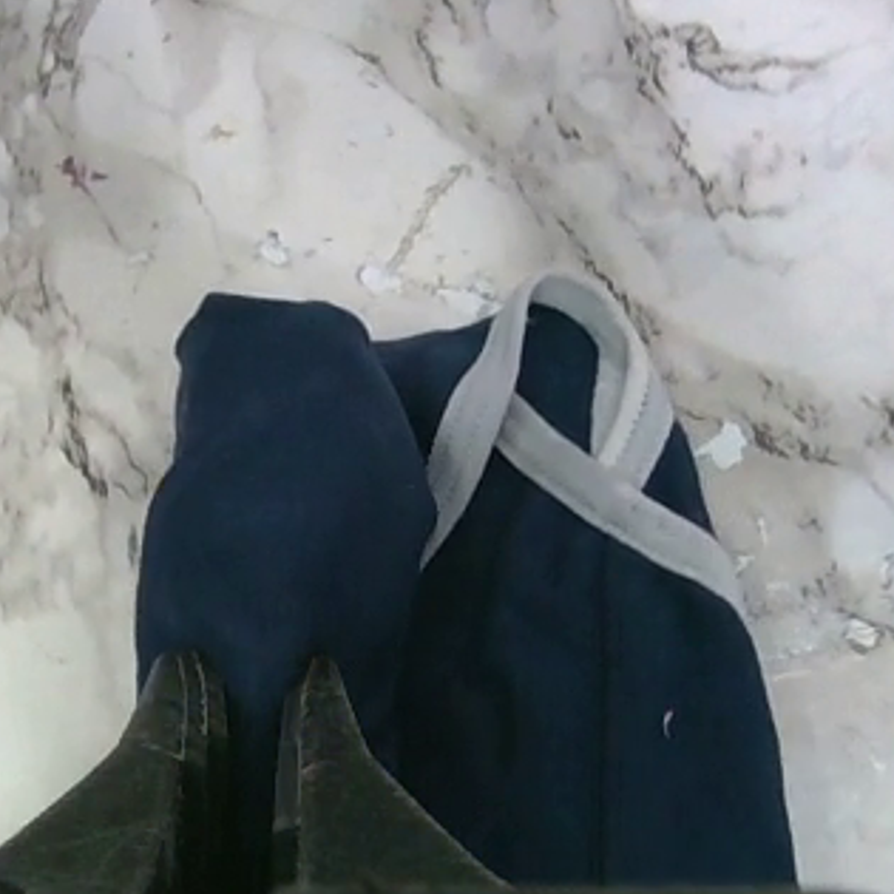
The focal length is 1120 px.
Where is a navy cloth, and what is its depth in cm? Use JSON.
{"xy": [557, 688], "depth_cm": 15.6}
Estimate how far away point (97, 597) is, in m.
0.20
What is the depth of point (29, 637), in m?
0.20
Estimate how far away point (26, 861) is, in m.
0.08
